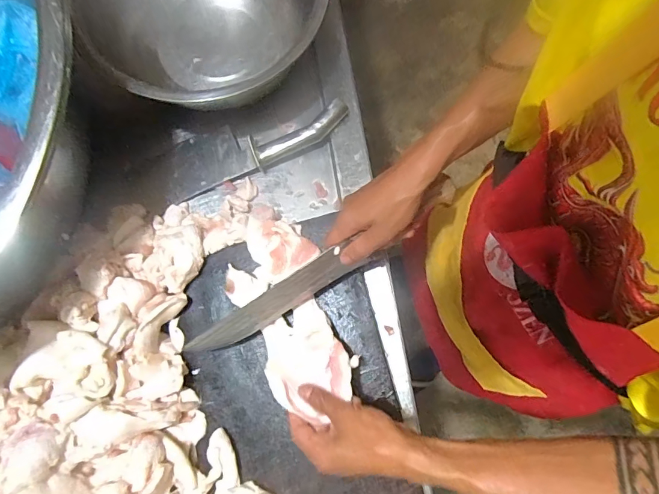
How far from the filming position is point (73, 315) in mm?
460

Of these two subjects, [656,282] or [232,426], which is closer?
[656,282]

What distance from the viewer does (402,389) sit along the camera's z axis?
0.522m

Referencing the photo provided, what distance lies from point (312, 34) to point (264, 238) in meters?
0.268

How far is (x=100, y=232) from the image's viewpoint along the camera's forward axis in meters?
0.566

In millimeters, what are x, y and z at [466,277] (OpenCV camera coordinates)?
(167, 38, 497)

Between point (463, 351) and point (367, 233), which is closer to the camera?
point (367, 233)

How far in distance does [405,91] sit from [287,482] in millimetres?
1477

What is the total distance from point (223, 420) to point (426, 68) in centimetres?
152.6

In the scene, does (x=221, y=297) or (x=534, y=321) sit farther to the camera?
(x=221, y=297)

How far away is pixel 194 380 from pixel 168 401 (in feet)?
0.122

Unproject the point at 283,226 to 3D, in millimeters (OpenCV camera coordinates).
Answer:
(-59, -27, 526)

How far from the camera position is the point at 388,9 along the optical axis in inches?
68.15

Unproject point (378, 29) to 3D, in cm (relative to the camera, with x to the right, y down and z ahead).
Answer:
(20.6, -91.7, 172.4)

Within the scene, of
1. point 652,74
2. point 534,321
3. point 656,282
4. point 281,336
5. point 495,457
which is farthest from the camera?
point 281,336

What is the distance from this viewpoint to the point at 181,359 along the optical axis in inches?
19.95

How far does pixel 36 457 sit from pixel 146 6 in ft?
1.970

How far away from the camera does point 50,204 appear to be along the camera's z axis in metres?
0.526

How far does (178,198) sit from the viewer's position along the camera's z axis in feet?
1.911

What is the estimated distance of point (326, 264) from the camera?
0.478 metres

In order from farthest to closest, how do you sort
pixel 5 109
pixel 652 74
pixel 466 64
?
pixel 466 64, pixel 5 109, pixel 652 74

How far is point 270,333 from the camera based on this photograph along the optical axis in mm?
502

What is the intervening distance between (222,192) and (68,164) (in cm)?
19.5
